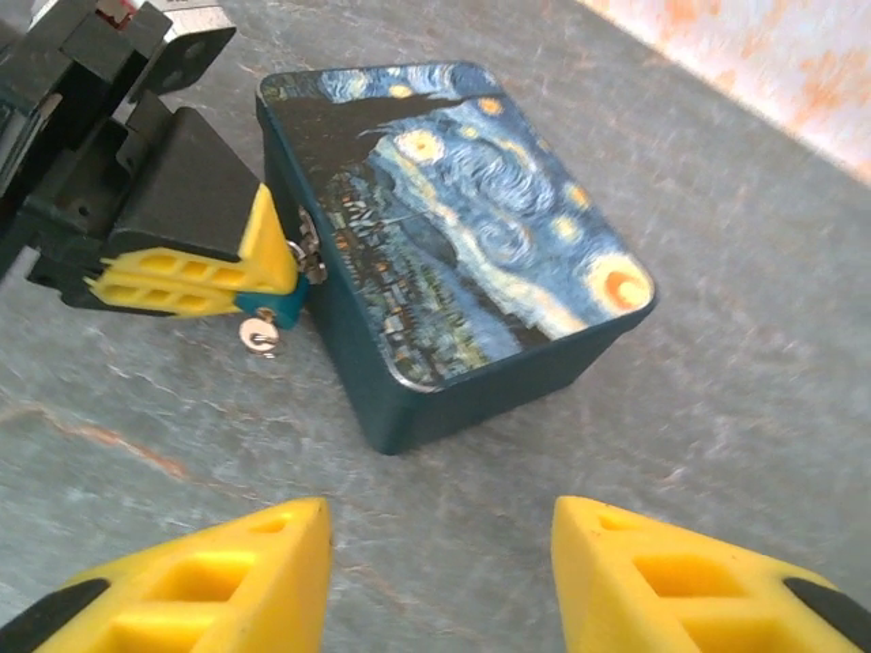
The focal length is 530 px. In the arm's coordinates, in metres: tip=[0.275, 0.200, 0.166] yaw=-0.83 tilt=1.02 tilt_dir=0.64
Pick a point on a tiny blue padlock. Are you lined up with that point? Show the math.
Tiny blue padlock: at (285, 304)
Where the gripper would land, going straight down: (381, 598)
Error right in the picture ≈ -0.049 m
Error up in the picture ≈ 0.096 m
Picture right, in the arm's axes = (cos(yaw), sin(yaw)) = (cos(-0.83), sin(-0.83)) = (0.675, -0.738)
Picture up, in the arm's axes = (-sin(yaw), cos(yaw)) = (0.738, 0.675)
Move = error right * picture right + error up * picture up = -0.049 * (0.675, -0.738) + 0.096 * (0.738, 0.675) = (0.038, 0.101) m
New position = tip + move = (0.275, 0.200) + (0.038, 0.101) = (0.313, 0.301) m
Length of the move = sqrt(0.038^2 + 0.101^2) = 0.108 m
Lined up (within 0.02 m)? 0.108 >= 0.02, so no
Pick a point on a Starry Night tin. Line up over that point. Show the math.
Starry Night tin: at (463, 204)
Where the gripper would land, going straight down: (381, 598)
Error right in the picture ≈ 0.020 m
Error up in the picture ≈ 0.150 m
Picture right, in the arm's axes = (cos(yaw), sin(yaw)) = (cos(-0.83), sin(-0.83)) = (0.675, -0.738)
Picture up, in the arm's axes = (-sin(yaw), cos(yaw)) = (0.738, 0.675)
Move = error right * picture right + error up * picture up = 0.020 * (0.675, -0.738) + 0.150 * (0.738, 0.675) = (0.124, 0.086) m
New position = tip + move = (0.275, 0.200) + (0.124, 0.086) = (0.399, 0.286) m
Length of the move = sqrt(0.124^2 + 0.086^2) = 0.151 m
Lined up before moving (within 0.02 m)? 0.151 >= 0.02, so no
